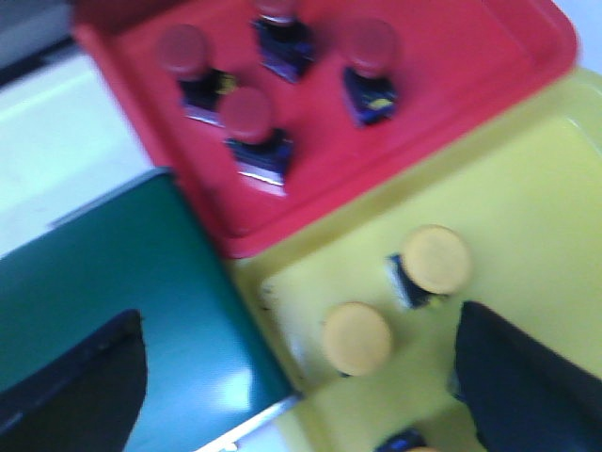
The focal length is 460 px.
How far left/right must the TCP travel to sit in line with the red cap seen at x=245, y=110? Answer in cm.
3.7 cm left
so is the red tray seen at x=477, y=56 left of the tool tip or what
No
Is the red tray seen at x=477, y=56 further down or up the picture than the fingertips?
Up
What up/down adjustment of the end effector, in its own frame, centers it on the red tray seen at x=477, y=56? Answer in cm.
5.9 cm up
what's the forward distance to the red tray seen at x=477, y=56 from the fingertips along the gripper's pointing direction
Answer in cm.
30.2 cm
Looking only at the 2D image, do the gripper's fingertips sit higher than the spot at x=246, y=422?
Yes
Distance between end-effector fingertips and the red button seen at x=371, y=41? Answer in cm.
23.1 cm
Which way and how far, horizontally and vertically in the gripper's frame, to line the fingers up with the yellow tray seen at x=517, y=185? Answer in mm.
158 mm right / 30 mm down
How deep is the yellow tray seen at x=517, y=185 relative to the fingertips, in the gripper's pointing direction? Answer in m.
0.235 m
